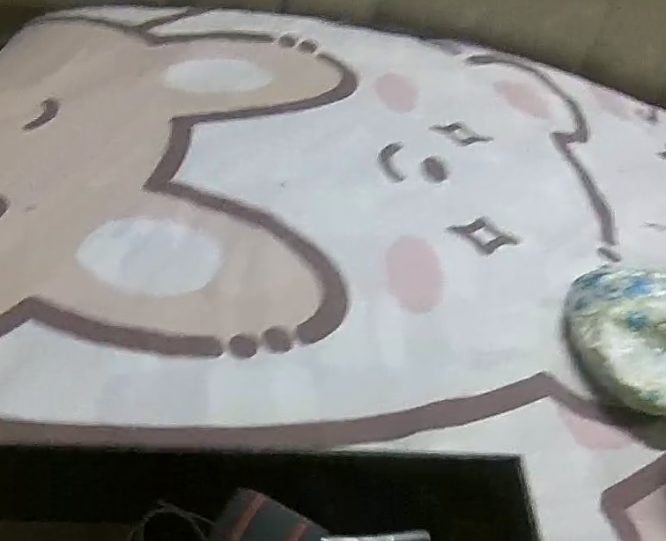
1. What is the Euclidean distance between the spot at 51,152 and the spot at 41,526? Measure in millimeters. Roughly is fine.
About 219mm
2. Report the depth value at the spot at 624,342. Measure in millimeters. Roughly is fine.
About 274mm
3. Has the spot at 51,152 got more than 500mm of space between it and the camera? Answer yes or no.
No
